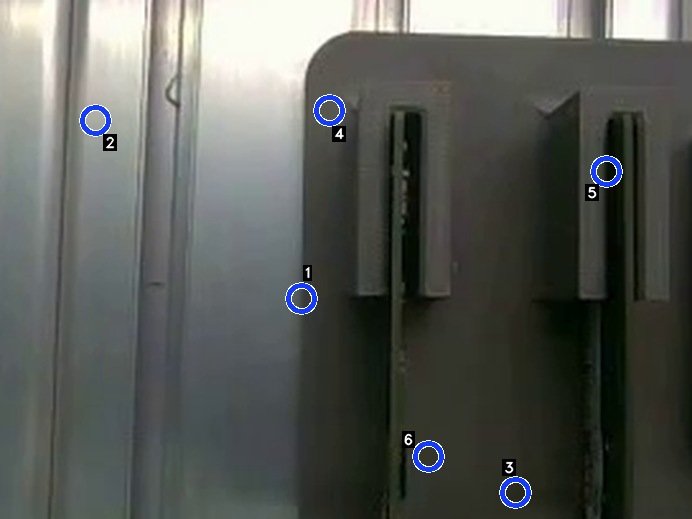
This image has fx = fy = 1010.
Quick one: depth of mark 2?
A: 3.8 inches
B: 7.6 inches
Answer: B
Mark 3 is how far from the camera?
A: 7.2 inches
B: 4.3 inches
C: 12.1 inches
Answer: A
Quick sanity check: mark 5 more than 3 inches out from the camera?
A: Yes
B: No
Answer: A
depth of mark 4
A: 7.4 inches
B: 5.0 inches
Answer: A
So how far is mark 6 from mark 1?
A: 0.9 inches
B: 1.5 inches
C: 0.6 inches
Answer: B
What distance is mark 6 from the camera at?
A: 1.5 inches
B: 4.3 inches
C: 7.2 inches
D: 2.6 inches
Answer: C
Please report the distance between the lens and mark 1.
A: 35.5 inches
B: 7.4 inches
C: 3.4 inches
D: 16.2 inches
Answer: B
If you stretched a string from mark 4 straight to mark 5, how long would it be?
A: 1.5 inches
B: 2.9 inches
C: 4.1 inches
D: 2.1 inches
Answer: D
